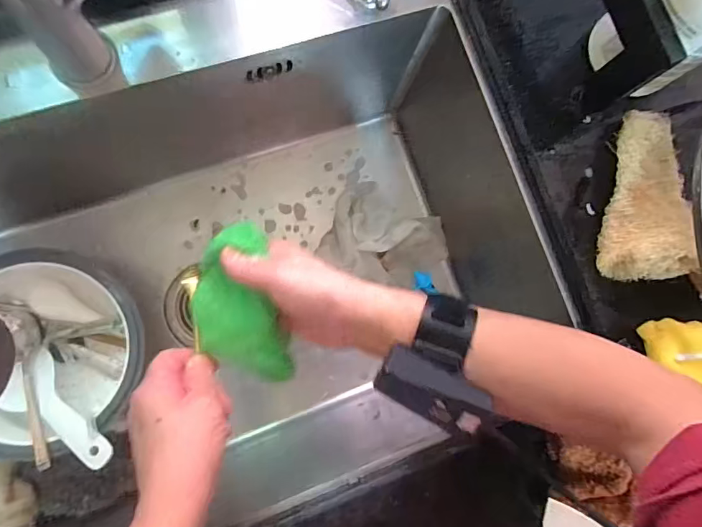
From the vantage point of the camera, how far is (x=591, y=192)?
1.289ft

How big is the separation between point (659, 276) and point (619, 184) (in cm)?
8.3

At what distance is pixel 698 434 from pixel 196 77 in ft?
2.239

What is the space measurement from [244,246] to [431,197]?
32.8 cm

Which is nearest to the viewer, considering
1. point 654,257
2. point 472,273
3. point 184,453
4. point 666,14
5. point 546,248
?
point 184,453

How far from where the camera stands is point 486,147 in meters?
0.441

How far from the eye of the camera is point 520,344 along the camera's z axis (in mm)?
299

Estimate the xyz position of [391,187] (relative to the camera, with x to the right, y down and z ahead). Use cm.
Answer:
(5.5, -10.3, 61.4)

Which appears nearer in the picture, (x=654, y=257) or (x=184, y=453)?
(x=184, y=453)

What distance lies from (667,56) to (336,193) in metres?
0.375

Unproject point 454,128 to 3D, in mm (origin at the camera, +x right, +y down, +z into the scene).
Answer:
(113, -147, 491)

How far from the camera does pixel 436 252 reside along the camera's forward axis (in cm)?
60.0

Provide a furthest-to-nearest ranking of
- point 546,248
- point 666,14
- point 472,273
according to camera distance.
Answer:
point 472,273, point 546,248, point 666,14

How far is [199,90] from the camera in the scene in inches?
26.02

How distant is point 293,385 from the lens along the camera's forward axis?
765 millimetres

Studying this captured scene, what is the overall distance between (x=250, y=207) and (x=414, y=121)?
23.7 cm

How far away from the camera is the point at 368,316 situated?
30.9cm

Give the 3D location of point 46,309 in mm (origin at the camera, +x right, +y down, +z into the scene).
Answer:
(-332, 50, 492)

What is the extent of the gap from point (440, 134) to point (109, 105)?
467mm

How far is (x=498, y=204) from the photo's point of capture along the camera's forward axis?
455 millimetres

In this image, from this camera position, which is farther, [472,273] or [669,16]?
[472,273]

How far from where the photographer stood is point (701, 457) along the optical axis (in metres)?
0.219

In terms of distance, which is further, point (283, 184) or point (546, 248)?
point (283, 184)
